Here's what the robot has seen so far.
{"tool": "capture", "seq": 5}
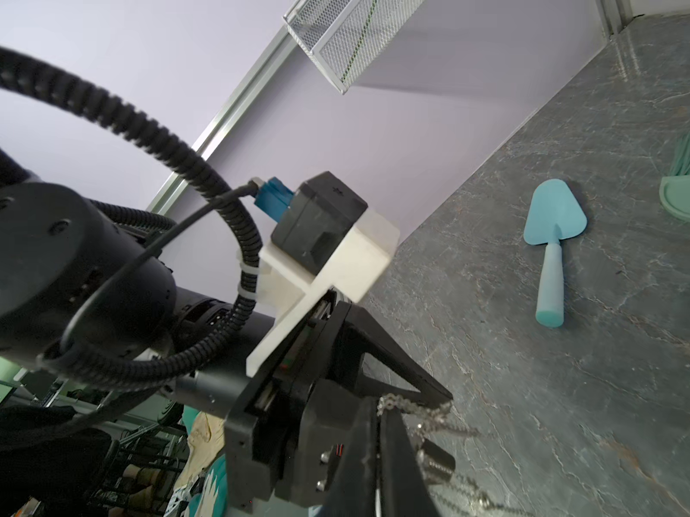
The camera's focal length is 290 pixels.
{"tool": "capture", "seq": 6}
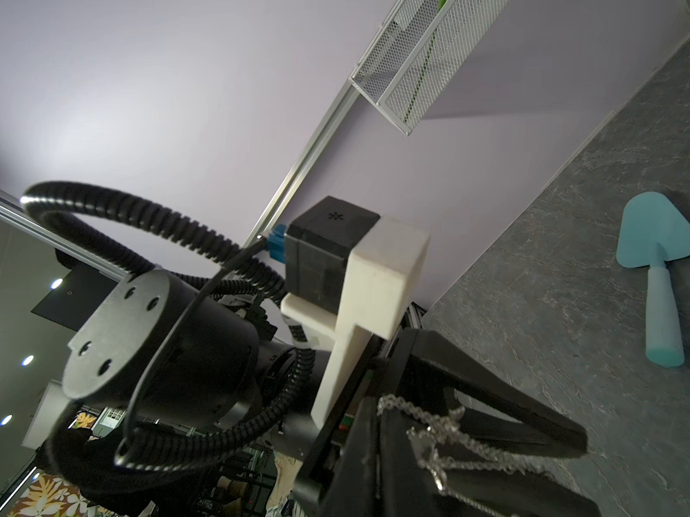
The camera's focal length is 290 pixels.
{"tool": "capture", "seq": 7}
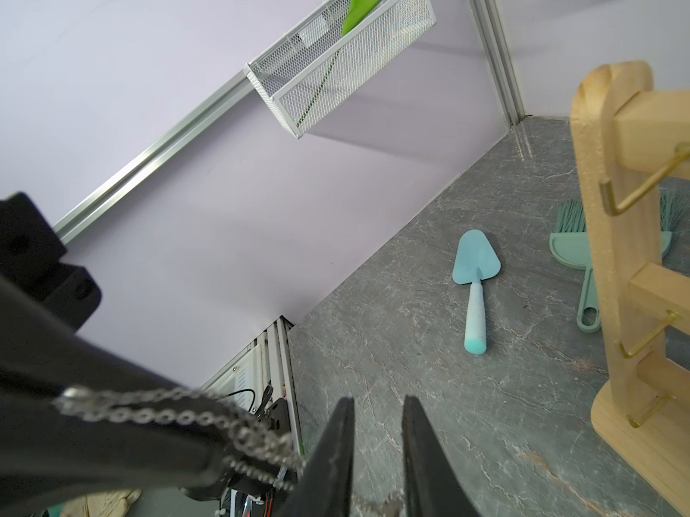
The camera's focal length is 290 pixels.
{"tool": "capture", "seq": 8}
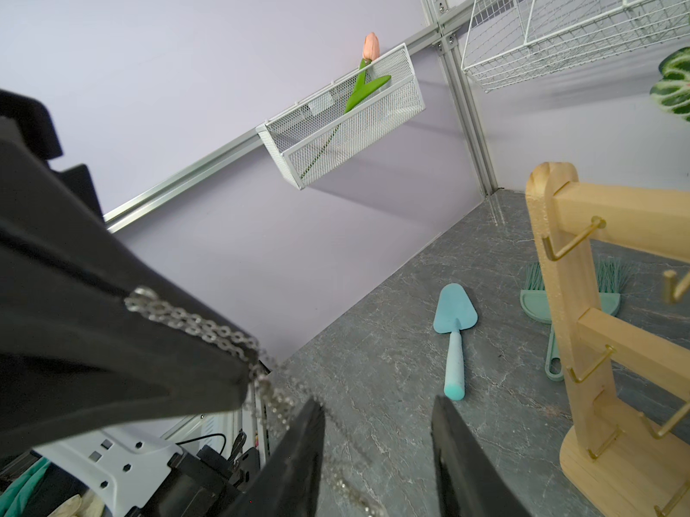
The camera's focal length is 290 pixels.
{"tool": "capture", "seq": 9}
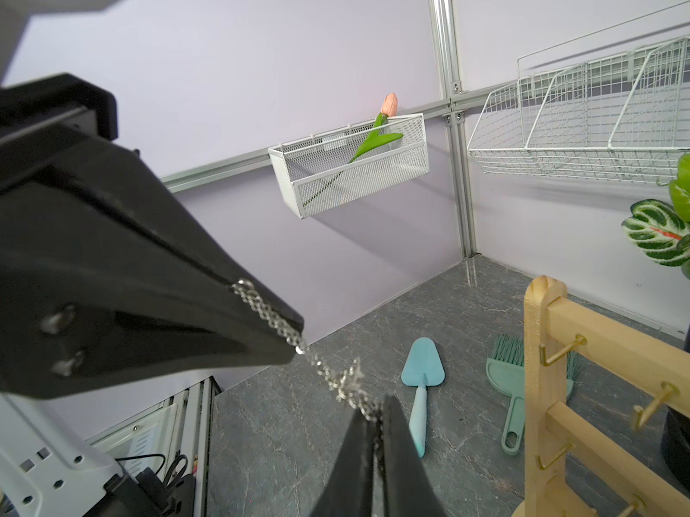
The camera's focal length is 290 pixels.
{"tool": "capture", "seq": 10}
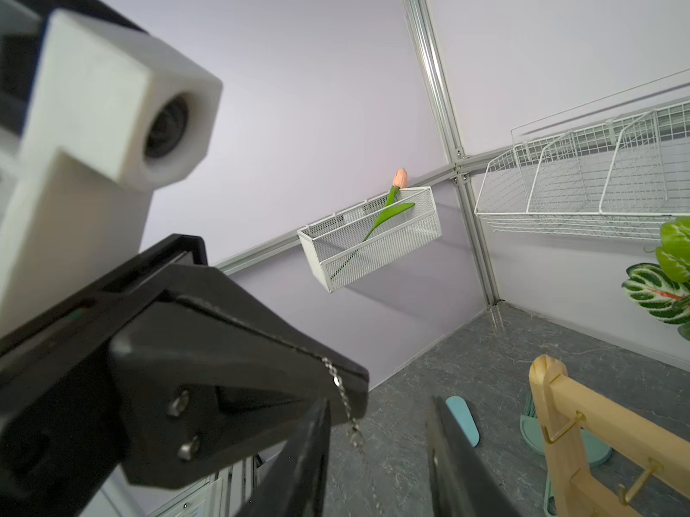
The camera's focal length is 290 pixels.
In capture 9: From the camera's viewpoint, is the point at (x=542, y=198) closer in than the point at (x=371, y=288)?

yes

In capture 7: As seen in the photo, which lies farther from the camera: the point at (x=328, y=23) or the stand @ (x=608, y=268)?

It's the point at (x=328, y=23).

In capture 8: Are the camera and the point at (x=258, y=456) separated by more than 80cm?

no

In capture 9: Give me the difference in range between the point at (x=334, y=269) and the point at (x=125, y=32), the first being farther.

Close to 23.1cm.

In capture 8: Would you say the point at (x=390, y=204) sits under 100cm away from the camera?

yes

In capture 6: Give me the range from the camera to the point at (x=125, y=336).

The camera is 13.8cm from the point at (x=125, y=336).

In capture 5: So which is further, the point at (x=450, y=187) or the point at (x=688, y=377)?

The point at (x=450, y=187) lies farther out.

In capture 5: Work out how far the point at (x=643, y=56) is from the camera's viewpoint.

I'd estimate 38.1cm.

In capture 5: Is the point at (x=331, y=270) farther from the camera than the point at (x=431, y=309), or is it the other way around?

The point at (x=431, y=309).

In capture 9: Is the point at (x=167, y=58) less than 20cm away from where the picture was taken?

no

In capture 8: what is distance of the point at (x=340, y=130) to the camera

About 46.0cm.

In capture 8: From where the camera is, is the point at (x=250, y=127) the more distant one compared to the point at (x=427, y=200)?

no

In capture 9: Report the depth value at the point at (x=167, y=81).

I'd estimate 50.0cm.

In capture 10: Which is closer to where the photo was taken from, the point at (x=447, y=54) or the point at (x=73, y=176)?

The point at (x=73, y=176), I think.

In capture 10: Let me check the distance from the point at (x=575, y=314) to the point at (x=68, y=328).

Estimated: 78.1cm.

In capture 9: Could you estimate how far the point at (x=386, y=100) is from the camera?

It's 59.5cm away.

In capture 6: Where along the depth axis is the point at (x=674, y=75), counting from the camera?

I'd say 37.8cm.

